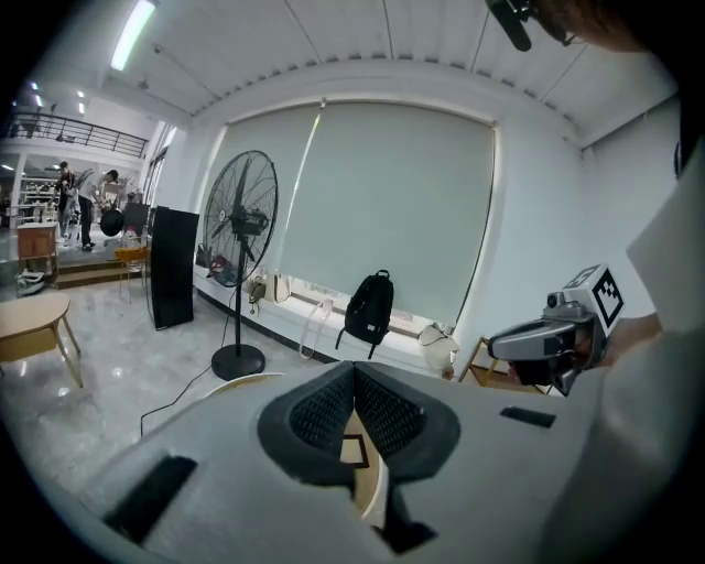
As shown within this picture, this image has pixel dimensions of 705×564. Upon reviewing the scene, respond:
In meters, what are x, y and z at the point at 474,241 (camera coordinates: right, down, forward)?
(0.983, -0.312, 1.143)

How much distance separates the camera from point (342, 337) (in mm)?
1291

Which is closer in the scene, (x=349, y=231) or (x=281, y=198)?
(x=349, y=231)

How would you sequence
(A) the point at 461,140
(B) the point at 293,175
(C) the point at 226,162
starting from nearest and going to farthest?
1. (A) the point at 461,140
2. (B) the point at 293,175
3. (C) the point at 226,162

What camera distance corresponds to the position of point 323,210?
4.661 feet

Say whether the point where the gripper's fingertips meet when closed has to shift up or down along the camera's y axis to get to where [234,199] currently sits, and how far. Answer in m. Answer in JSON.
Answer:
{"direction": "up", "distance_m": 0.511}

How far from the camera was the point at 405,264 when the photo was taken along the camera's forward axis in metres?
1.294

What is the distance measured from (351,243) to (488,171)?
1.376m

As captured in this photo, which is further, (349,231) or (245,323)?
(245,323)

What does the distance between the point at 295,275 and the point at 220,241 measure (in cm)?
75.3

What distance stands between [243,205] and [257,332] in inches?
49.81

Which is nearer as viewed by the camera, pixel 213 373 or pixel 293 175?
pixel 213 373

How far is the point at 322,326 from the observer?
4.342 feet

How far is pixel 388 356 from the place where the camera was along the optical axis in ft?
3.986

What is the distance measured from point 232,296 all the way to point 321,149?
1788mm

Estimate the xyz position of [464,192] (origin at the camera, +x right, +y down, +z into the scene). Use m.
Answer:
(0.918, -0.723, 1.112)

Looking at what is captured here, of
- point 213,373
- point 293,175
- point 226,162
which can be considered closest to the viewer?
point 213,373

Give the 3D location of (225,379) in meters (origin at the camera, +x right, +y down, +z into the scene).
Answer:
(-0.866, 0.679, 0.871)

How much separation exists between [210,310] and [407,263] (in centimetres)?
216.4

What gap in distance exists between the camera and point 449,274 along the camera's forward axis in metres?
1.221

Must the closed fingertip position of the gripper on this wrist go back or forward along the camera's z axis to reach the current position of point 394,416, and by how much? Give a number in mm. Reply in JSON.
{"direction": "back", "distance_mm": 44}

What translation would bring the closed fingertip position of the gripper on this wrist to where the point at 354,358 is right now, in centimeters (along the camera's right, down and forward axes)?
(1.0, 58.9, 117.8)

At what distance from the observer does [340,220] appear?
138.9 cm

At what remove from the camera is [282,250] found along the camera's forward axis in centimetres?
156.9

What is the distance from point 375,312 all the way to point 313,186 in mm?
1261

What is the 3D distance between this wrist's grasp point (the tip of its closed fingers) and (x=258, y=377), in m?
0.686

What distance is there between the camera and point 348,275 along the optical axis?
1419 mm
